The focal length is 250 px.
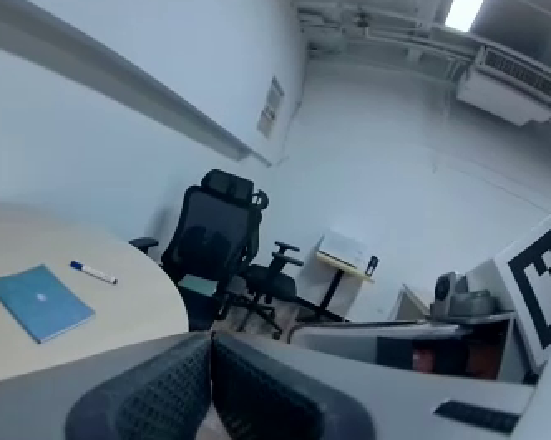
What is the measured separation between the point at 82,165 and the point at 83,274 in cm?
72.3

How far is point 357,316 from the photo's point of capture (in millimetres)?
2915

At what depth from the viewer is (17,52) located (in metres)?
0.493

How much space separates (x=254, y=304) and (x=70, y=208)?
1803mm

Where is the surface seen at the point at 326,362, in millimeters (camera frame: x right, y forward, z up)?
(19, 83, -49)

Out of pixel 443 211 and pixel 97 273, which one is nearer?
pixel 97 273

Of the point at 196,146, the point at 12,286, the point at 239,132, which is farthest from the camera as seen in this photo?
the point at 239,132

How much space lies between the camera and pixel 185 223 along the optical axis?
5.147 ft

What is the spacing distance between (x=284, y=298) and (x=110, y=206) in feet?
5.025

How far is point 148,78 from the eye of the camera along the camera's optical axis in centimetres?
106.7

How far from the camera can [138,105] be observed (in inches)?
45.82

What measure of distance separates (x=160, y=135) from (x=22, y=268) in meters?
1.193

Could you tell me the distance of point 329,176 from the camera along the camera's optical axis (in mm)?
3016

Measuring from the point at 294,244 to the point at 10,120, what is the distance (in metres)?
2.871

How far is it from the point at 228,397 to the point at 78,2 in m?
1.169

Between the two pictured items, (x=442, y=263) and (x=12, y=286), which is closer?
(x=12, y=286)

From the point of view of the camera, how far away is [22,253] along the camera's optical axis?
0.474 metres

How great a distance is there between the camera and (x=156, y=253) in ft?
5.864

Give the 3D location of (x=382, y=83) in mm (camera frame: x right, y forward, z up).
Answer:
(1388, 2891, 1644)

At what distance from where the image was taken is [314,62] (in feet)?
10.064

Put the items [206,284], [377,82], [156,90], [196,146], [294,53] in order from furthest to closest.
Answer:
[377,82]
[294,53]
[196,146]
[206,284]
[156,90]

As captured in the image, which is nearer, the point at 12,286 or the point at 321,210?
the point at 12,286

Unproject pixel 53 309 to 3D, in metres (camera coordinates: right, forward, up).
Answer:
(-0.458, 0.385, -0.203)
